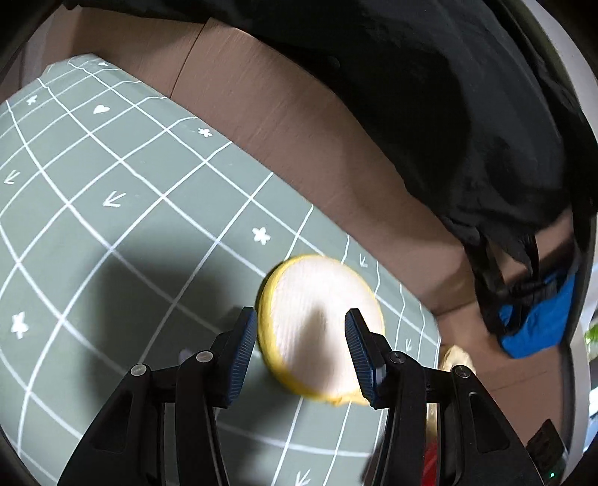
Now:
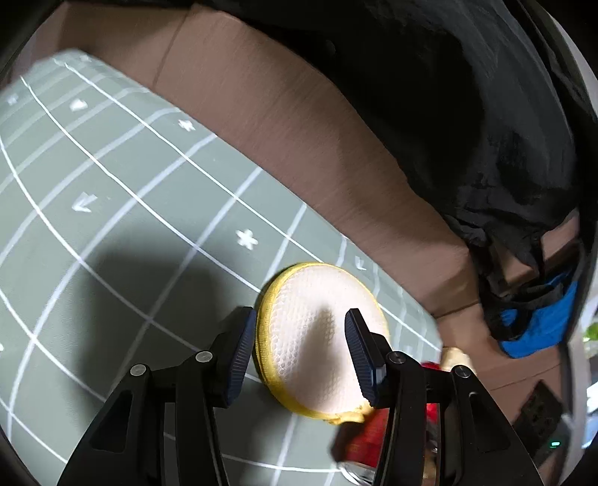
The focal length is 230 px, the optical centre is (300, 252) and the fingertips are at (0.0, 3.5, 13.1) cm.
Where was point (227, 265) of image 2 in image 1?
[244, 257]
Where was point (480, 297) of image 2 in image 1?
[477, 294]
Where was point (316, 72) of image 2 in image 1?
[322, 86]
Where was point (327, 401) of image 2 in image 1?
[329, 386]
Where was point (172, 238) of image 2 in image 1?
[195, 232]
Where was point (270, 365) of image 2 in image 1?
[273, 350]
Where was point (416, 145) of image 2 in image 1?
[412, 152]
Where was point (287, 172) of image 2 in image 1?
[295, 175]
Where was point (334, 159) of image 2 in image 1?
[338, 164]
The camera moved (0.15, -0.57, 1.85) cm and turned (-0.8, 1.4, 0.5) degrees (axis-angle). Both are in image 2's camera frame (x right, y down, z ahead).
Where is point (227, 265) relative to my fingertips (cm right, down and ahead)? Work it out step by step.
Match in image 1: (244, 257)
Lens distortion: small
Corrected for the turn = (244, 257) rotated by (0.8, -1.4, -0.5) degrees = (238, 254)
Disparity in x = 238 - 227 = 11 px
Pixels from centre = 238 - 300 = -62 px
Depth = (focal length * move right - pixels from centre * move ahead) / disparity = (230 * 0.15 - (-62) * 1.85) / 11 = (34.5 - (-114.7)) / 11 = 149.2 / 11 = 13.6 cm
Right of the camera = (x - centre x) * depth / focal length = (227 - 300) * 13.6 / 230 = -4.3 cm
Down from the camera = (y - centre y) * depth / focal length = (265 - 252) * 13.6 / 230 = 0.8 cm
Offset = (right, down, depth) - fingertips = (-4.3, 0.8, 13.6) - (0.0, 3.5, 13.1) = (-4.3, -2.7, 0.5) cm
Between the fingers? no
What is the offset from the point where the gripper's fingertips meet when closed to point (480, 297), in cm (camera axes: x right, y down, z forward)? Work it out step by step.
Match in image 1: (477, 294)
Lens distortion: too large to triangulate
Estimated depth ≈ 20.2 cm
Right of the camera ≈ 21.0 cm
Down from the camera ≈ 5.2 cm
Offset = (right, down, depth) - fingertips = (21.0, 5.2, 20.2) - (0.0, 3.5, 13.1) = (21.0, 1.7, 7.1) cm
Between the fingers? no
